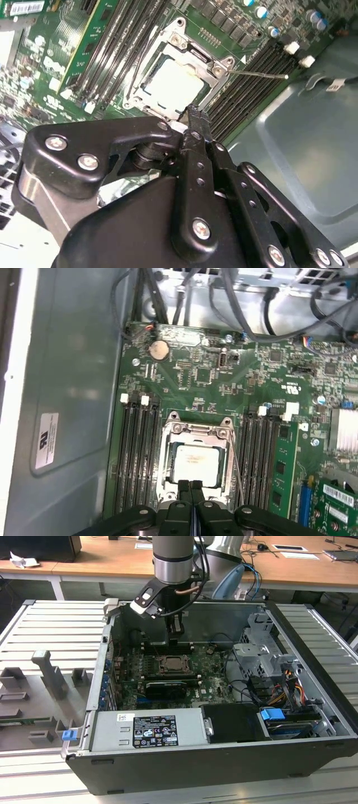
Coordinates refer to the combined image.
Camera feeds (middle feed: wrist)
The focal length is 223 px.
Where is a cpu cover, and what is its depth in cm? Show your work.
Position in the image: (198, 431)
Endpoints: (160, 455), (233, 463)
Span in pixels = √((233 − 160)² + (463 − 455)²) = 73 px
Actual span ≈ 7.6 cm
Depth = focal length × actual span ÷ span in pixels = 223 × 7.6 ÷ 73 = 23.2 cm
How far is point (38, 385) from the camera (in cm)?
11.1
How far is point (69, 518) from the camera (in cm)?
16.6
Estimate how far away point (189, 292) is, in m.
0.25
